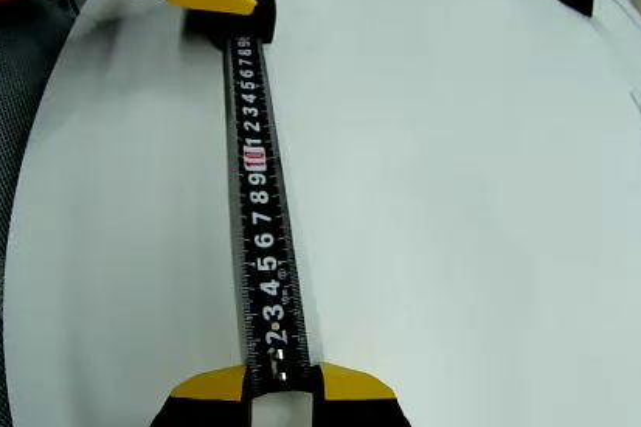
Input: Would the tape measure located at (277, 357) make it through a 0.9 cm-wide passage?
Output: no
